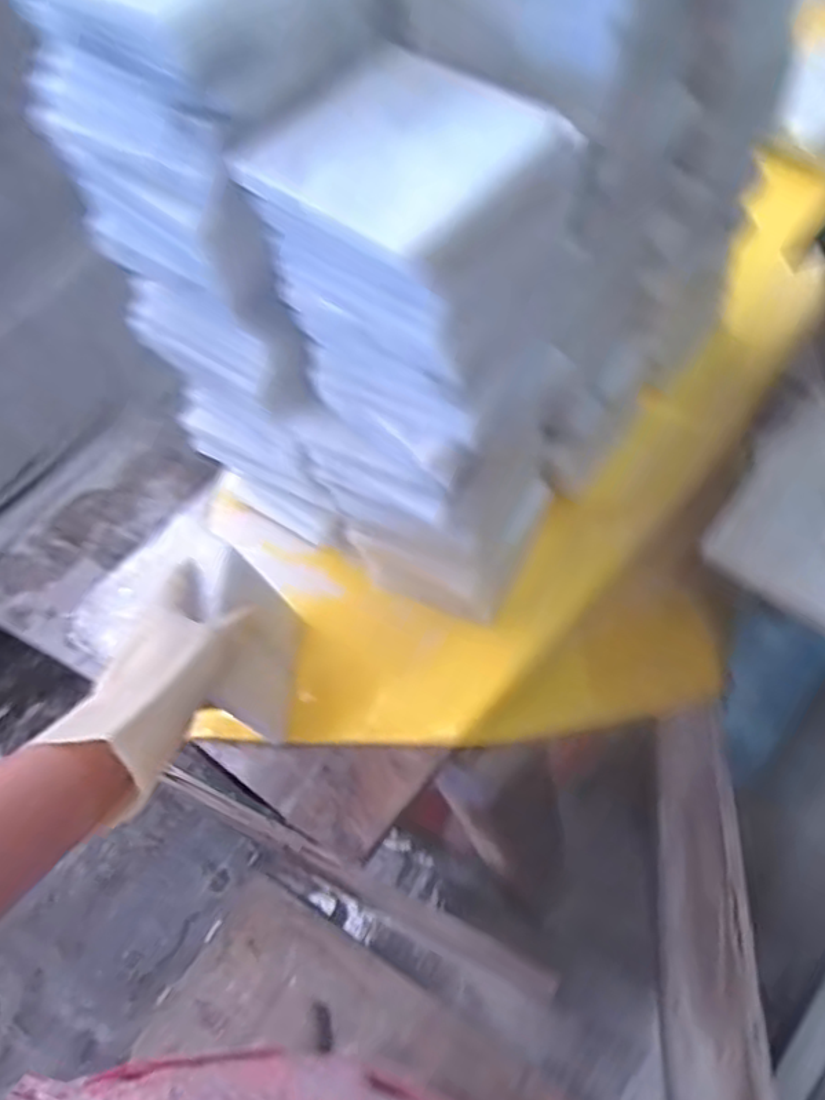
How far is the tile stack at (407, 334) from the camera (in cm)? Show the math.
Edges: (411, 51), (378, 584)
True span ≈ 30.6 cm
Span in the image = √((411 - 378)² + (584 - 51)²) = 534 px
Focal length ≈ 830 px
Distance from the camera = focal length × true span / span in the image = 830 × 30.6 / 534 = 47.6 cm
